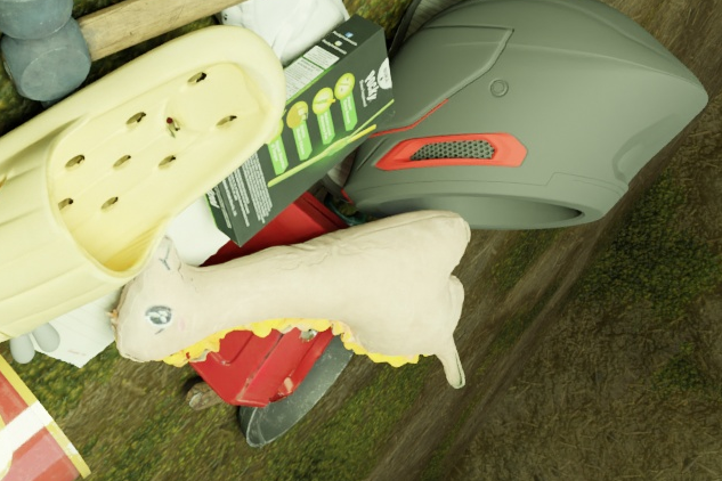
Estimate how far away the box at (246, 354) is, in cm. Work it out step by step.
Endpoints: (305, 192), (270, 403)
Actual span ≈ 17.1 cm
Span in the image = √((305 - 270)² + (403 - 192)²) = 214 px
Focal length ≈ 1050 px
Depth = focal length · actual span / span in the image = 1050 · 17.1 / 214 = 83.9 cm
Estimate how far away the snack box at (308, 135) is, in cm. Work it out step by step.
Endpoints: (385, 38), (211, 213)
Actual span ≈ 15.9 cm
Span in the image = √((385 - 211)² + (213 - 38)²) = 247 px
Depth = focal length · actual span / span in the image = 1050 · 15.9 / 247 = 67.6 cm
